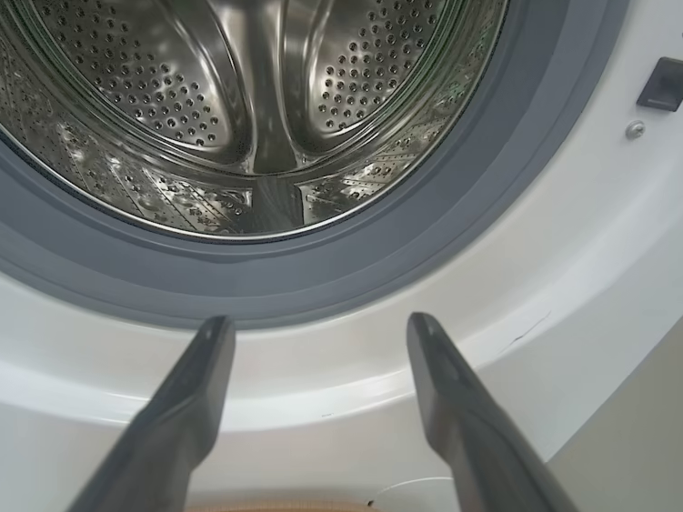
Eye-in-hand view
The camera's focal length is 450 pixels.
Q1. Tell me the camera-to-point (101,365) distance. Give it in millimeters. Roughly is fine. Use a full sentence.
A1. The depth of point (101,365) is 273 mm.

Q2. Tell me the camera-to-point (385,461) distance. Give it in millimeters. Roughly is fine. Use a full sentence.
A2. The depth of point (385,461) is 361 mm.

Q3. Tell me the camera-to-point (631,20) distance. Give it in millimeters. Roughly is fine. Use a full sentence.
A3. The depth of point (631,20) is 188 mm.

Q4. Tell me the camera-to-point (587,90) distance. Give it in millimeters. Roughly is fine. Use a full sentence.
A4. The depth of point (587,90) is 203 mm.

